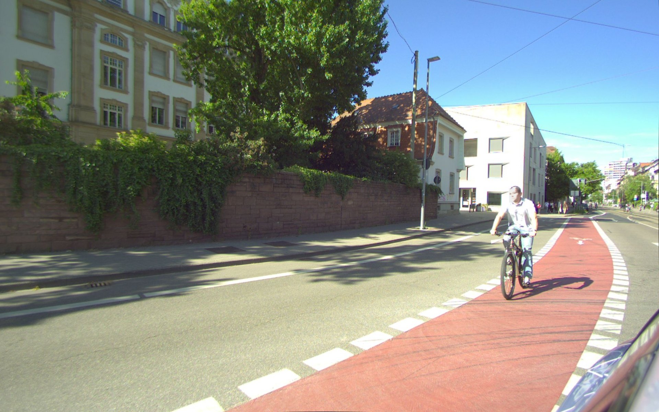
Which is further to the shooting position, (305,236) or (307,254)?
(305,236)

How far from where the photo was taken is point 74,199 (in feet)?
27.7

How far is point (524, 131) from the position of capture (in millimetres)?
42870

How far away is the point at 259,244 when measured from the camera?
1062 cm

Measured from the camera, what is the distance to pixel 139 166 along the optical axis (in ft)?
30.8

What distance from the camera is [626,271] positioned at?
784 cm

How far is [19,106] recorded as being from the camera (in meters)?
10.1

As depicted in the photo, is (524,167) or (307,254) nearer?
(307,254)

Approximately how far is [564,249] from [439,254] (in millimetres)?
4549

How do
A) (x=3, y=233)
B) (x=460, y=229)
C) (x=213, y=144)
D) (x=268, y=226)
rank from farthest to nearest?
(x=460, y=229) → (x=268, y=226) → (x=213, y=144) → (x=3, y=233)

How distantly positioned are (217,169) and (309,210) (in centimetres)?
448

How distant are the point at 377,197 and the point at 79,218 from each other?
520 inches

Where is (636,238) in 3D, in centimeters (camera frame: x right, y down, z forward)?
(1336, 151, 1463)

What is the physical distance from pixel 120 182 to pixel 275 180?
4991 mm

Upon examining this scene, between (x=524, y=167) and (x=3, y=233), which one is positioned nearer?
(x=3, y=233)

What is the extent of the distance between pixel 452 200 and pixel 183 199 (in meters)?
26.7

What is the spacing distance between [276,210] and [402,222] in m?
10.0

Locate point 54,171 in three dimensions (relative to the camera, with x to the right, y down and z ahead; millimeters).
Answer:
(-6629, -726, 8338)

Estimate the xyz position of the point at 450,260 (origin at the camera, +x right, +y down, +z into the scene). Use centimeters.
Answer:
(336, 152, 916)

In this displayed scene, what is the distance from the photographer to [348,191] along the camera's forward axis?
16055 mm

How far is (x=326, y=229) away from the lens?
14801mm

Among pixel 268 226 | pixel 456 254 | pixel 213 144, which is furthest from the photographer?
pixel 268 226

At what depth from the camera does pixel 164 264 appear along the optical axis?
7.60 metres
